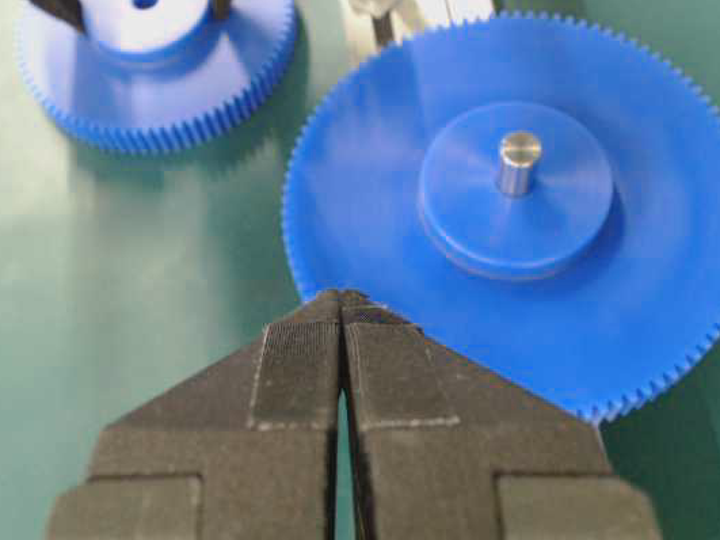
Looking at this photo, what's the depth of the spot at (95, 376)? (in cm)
31.1

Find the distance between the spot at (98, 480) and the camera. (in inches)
3.2

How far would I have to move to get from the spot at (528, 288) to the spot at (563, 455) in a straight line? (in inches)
7.2

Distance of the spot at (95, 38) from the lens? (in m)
0.343

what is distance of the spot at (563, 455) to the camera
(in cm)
8.6

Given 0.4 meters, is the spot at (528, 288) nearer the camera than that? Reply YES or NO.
YES.

